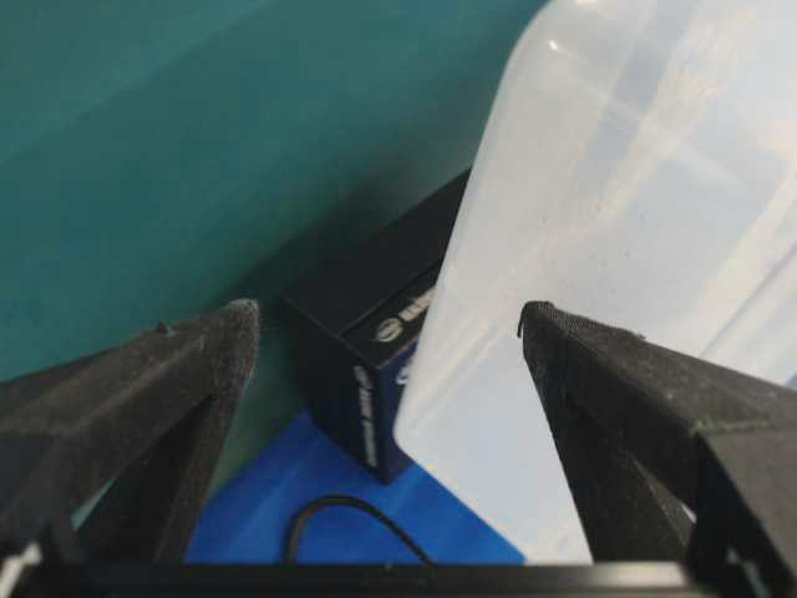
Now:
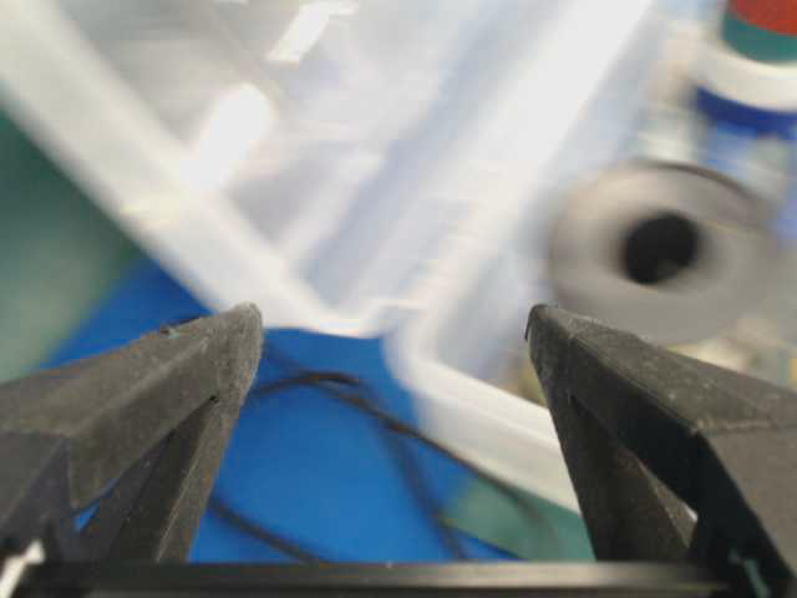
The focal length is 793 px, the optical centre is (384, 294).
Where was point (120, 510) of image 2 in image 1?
on the gripper
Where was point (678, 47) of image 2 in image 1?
out of view
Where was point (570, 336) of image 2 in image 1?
on the gripper
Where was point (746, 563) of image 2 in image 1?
on the gripper
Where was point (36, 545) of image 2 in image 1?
on the gripper
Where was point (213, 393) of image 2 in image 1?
on the gripper
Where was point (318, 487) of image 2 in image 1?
out of view
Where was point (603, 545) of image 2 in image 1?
on the gripper
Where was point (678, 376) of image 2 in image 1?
on the gripper
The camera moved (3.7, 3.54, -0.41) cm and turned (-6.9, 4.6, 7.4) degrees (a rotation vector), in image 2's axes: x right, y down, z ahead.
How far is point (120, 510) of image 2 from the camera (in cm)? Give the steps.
Match in image 1: it moves with the camera, so can't triangulate
Estimated depth ≈ 12.8 cm
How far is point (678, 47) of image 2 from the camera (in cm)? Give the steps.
Match in image 1: out of view, so can't triangulate
Estimated depth ≈ 42.0 cm
